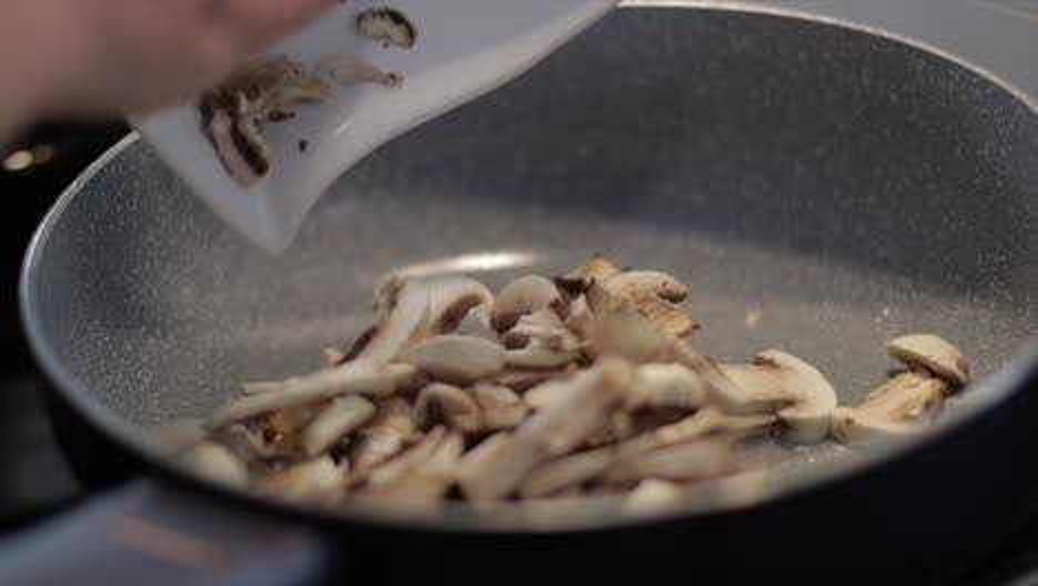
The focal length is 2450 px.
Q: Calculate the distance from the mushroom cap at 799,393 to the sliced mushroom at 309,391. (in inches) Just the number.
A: 4.9
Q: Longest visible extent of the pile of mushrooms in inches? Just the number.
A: 7.1
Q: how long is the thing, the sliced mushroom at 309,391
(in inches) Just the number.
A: 1.8
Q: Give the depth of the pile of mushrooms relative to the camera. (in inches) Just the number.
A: 22.5
